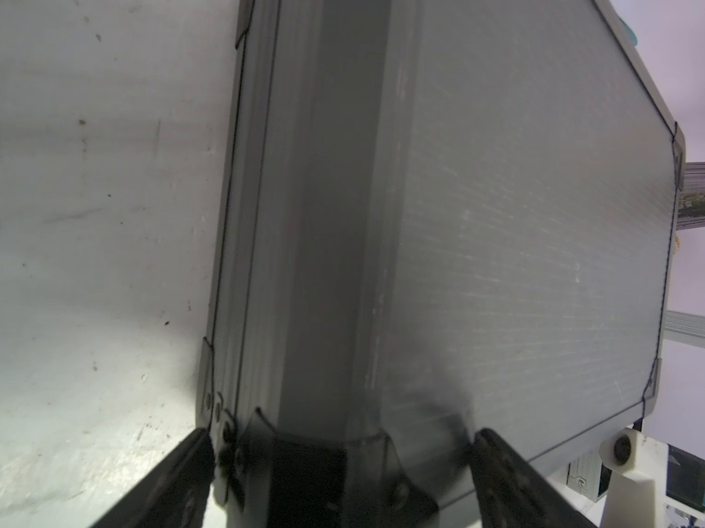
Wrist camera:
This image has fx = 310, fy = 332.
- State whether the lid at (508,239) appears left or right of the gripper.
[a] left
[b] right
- [b] right
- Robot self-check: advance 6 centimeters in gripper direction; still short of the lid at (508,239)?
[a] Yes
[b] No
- [b] No
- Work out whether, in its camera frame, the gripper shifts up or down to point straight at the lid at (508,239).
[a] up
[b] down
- [a] up
